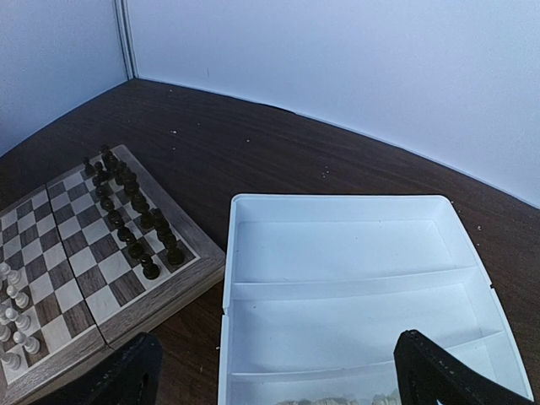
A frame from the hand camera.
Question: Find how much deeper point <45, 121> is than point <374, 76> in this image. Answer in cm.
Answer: 10 centimeters

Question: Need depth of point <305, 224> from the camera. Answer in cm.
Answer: 33 centimeters

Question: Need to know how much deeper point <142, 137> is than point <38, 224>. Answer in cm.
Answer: 19 centimeters

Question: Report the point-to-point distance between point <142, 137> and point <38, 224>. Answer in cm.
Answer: 25 centimeters

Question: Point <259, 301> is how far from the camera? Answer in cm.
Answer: 26 centimeters

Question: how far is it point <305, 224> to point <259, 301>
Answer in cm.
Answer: 11 centimeters

